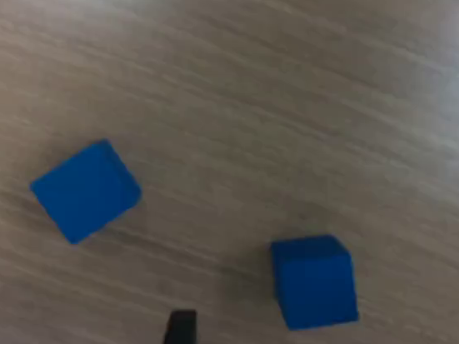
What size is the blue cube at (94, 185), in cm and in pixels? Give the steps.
True size ≈ 3.1 cm
Edge pixels: (50, 216), (124, 166)
Size in pixels = √((124 − 50)² + (216 − 166)²) = 89 px
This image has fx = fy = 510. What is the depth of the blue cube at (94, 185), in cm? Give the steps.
Distance from the camera = focal length × true size ÷ size in pixels = 510 × 3.1 ÷ 89 = 17.8 cm
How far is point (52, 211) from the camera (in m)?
0.168
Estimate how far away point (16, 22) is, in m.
0.190
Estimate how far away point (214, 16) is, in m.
0.196
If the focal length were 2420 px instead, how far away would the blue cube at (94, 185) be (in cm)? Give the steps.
Distance from the camera = focal length × true size ÷ size in pixels = 2420 × 3.1 ÷ 89 = 84.3 cm
